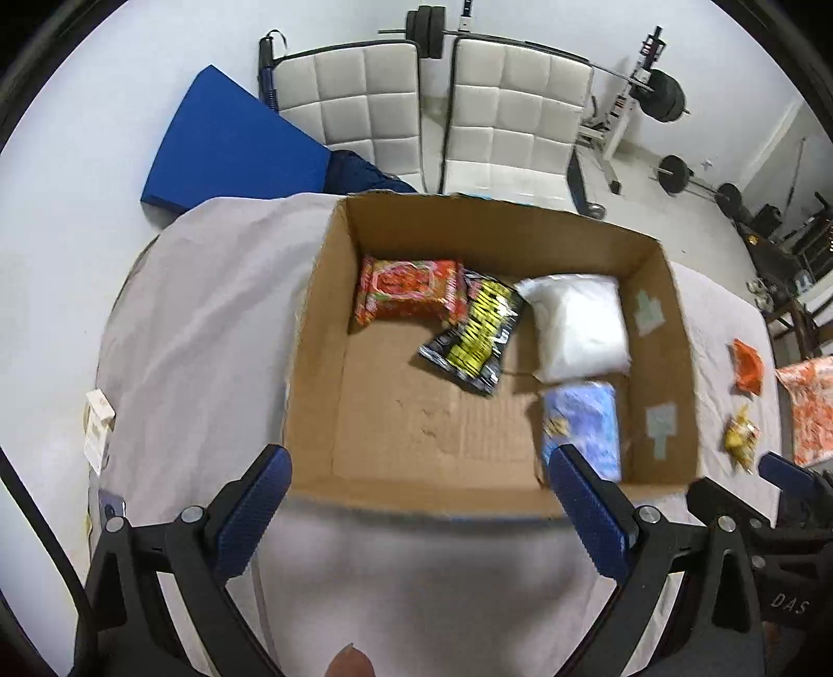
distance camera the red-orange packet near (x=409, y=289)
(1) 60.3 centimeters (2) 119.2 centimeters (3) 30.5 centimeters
3

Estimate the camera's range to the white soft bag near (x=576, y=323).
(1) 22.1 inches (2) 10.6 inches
2

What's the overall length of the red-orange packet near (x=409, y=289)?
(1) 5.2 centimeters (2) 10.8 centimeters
2

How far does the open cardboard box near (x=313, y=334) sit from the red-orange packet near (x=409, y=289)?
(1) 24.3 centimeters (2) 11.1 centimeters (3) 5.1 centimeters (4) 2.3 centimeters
2

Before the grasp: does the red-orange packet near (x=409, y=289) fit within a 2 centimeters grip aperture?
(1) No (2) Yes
1

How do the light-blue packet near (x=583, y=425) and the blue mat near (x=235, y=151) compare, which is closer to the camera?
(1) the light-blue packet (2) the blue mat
1

